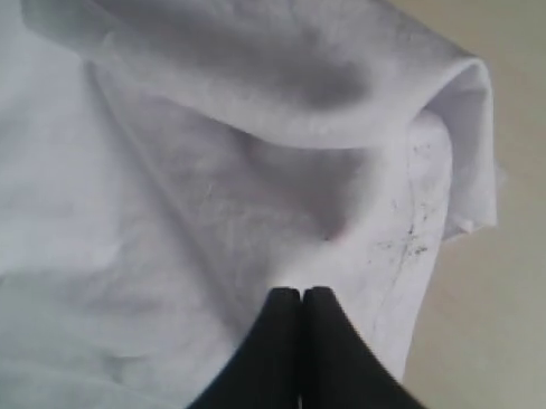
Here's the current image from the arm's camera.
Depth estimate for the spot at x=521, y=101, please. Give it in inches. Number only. 8.5
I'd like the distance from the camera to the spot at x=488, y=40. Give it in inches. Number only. 8.3
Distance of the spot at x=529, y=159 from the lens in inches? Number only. 8.7
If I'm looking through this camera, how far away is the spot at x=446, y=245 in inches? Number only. 8.9
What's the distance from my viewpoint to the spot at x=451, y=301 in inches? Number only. 9.1
